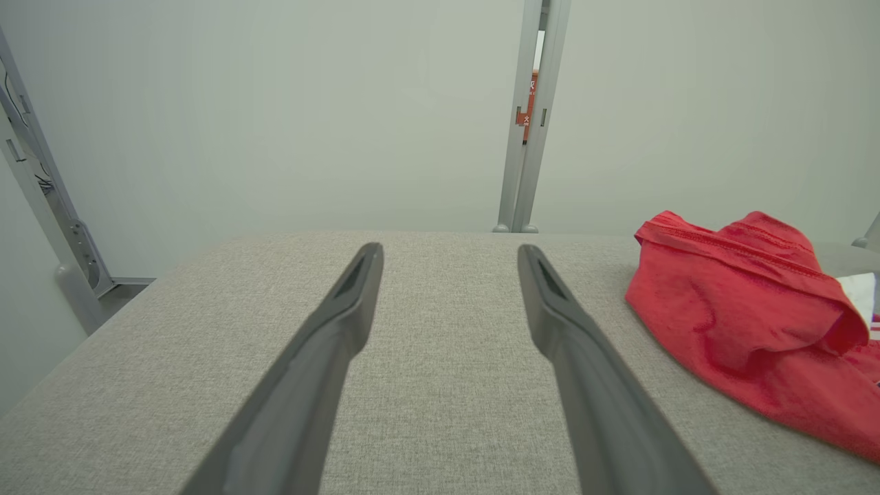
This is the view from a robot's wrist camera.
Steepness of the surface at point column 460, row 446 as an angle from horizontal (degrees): 0
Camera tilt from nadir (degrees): 59
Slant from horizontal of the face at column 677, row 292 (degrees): 73
